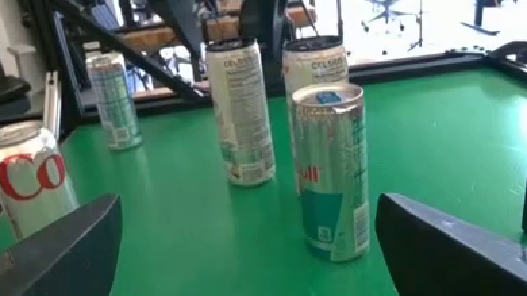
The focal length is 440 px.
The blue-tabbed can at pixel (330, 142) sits 0.32 m from the camera.
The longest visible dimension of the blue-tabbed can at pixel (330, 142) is 0.14 m.
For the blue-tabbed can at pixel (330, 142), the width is 0.05 m.
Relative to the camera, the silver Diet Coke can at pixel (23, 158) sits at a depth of 0.38 m.
